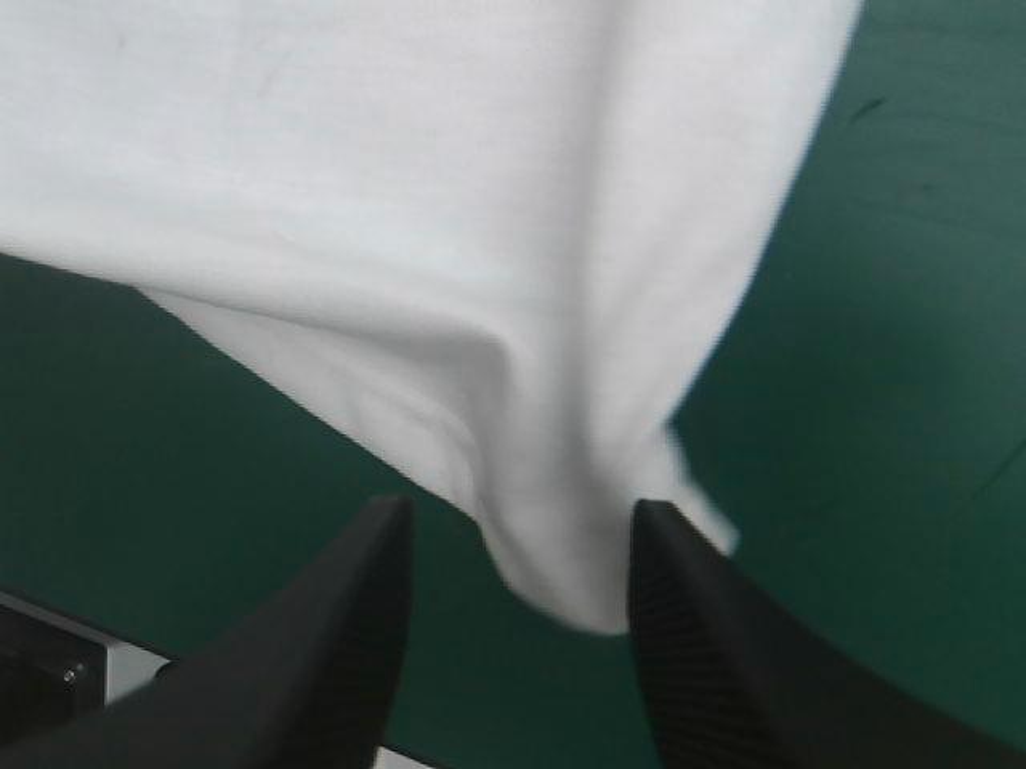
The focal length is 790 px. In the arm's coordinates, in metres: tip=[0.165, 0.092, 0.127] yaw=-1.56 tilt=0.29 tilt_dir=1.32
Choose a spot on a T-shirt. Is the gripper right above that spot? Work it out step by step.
T-shirt: pixel (403, 194)
Going straight down, the gripper lands at: (570, 456)
Error right in the image ≈ -0.037 m
Error up in the image ≈ 0.049 m
Image right, in the arm's axes = (cos(yaw), sin(yaw)) = (cos(-1.56), sin(-1.56)) = (0.011, -1.000)
Image up, in the arm's axes = (-sin(yaw), cos(yaw)) = (1.000, 0.011)
Move = error right * image right + error up * image up = -0.037 * (0.011, -1.000) + 0.049 * (1.000, 0.011) = (0.049, 0.038) m
New position = tip + move = (0.165, 0.092) + (0.049, 0.038) = (0.214, 0.130) m
Distance to move = sqrt(0.049^2 + 0.038^2) = 0.062 m
Lined up (within 0.02 m)? 0.062 >= 0.02, so no
